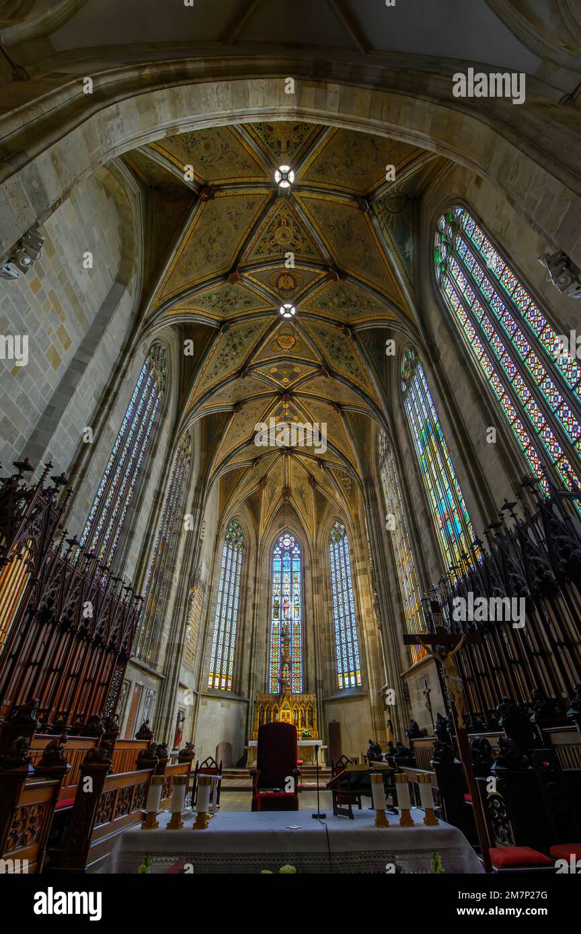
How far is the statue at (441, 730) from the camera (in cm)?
539.5
